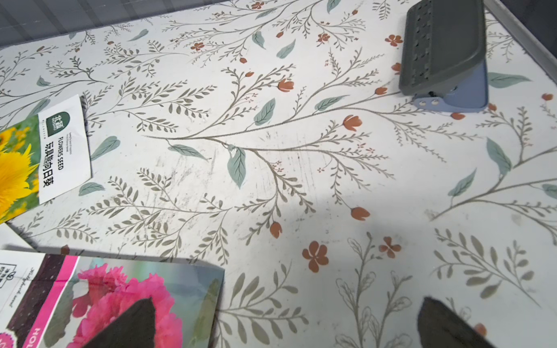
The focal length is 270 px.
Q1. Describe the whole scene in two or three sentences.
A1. A pale surface printed with leafy vines and small reddish flowers fills most of the view. Packets with pictures of yellow and pink flowers lie on the left, and a grey and slate-blue object sits at the upper right. Two dark, blurry gripper tips show along the bottom edge.

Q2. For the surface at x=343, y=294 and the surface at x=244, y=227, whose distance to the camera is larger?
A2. the surface at x=244, y=227

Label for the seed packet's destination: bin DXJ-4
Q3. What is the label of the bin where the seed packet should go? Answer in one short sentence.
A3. The seed packet should go in bin DXJ-4.

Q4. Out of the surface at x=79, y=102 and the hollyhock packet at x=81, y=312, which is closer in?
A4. the hollyhock packet at x=81, y=312

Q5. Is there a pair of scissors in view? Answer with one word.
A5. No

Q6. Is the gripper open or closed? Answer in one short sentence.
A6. The gripper is open, with its two dark tips well apart.

